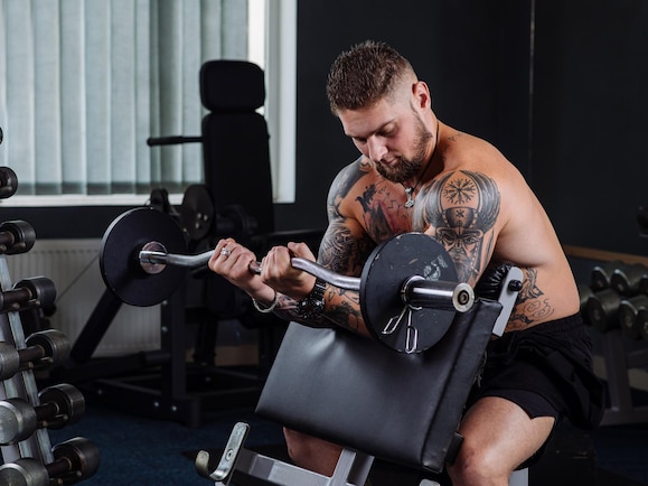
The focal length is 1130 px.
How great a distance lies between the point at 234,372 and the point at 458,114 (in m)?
1.80

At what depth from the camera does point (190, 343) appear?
5140mm

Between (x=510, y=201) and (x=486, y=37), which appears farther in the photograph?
(x=486, y=37)

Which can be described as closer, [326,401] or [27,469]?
[326,401]

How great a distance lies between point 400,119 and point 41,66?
9.99ft

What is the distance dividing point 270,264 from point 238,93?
2478mm

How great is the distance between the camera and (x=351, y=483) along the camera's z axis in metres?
2.11

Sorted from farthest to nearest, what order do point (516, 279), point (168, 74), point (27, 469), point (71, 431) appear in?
point (168, 74)
point (71, 431)
point (27, 469)
point (516, 279)

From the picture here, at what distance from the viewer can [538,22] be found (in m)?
5.23

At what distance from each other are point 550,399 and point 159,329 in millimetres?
3034

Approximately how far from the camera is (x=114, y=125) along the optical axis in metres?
4.94

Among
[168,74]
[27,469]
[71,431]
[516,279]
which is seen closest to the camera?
[516,279]

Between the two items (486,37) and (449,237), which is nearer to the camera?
(449,237)

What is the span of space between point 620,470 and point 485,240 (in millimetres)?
1704

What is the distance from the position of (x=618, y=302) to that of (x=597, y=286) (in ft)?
0.64

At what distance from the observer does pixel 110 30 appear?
4.88m

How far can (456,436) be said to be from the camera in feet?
6.68

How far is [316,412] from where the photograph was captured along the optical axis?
2.09 m

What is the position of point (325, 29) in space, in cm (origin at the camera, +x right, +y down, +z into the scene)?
(1, -98, 520)

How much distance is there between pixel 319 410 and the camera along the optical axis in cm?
209

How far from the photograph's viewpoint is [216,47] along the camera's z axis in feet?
16.7

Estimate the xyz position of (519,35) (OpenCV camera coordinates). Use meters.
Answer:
(0.93, -0.99, 5.39)

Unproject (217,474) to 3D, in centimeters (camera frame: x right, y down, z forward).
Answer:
(-21, 45, 222)
